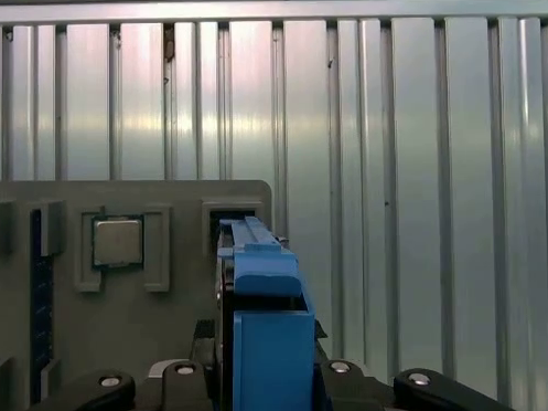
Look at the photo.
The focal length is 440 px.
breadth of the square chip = 3.2 cm
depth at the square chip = 30.0 cm
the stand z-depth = 30.5 cm
